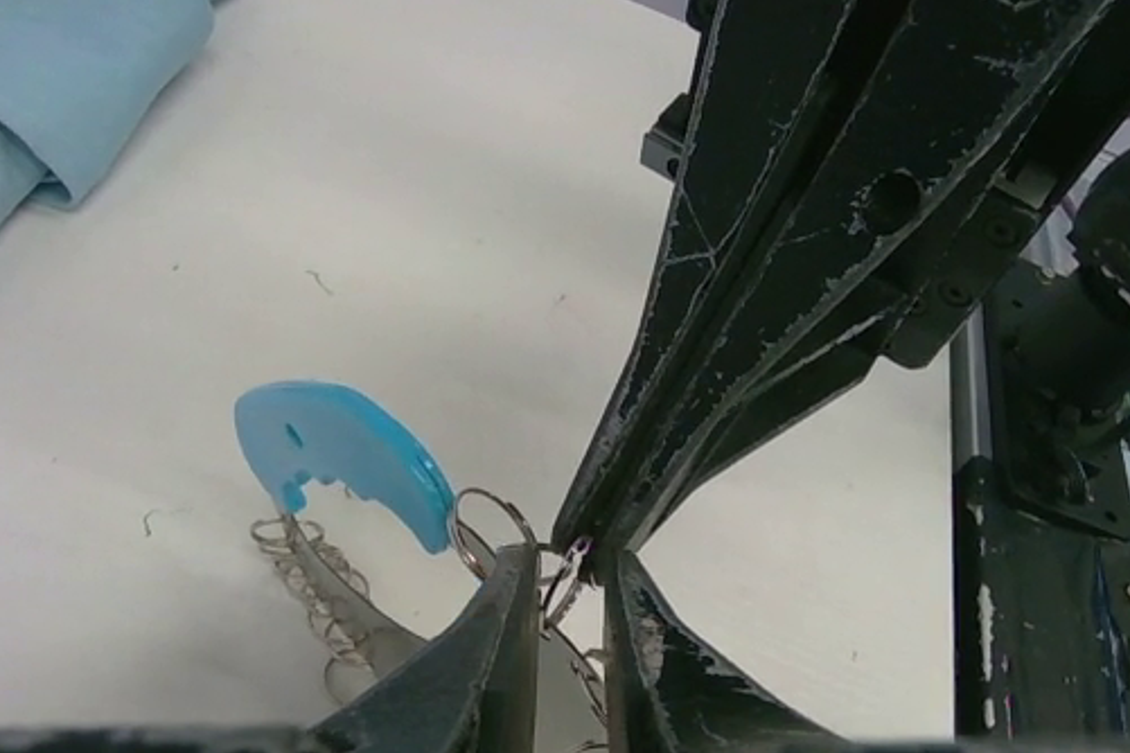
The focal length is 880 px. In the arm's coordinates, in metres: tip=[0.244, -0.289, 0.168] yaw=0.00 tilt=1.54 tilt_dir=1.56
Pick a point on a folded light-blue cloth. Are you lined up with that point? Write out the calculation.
Folded light-blue cloth: at (5, 50)
Spot straight below the gripper: (562, 580)
Error right in the picture ≈ -0.213 m
Error up in the picture ≈ 0.273 m
Picture right, in the arm's axes = (cos(yaw), sin(yaw)) = (cos(0.00), sin(0.00)) = (1.000, 0.000)
Picture up, in the arm's axes = (-sin(yaw), cos(yaw)) = (0.000, 1.000)
Move = error right * picture right + error up * picture up = -0.213 * (1.000, 0.000) + 0.273 * (0.000, 1.000) = (-0.213, 0.273) m
Goal = tip + move = (0.244, -0.289) + (-0.213, 0.273) = (0.031, -0.016) m
Distance to move = sqrt((-0.213)^2 + 0.273^2) = 0.346 m
Lined up (within 0.02 m)? 0.346 >= 0.02, so no
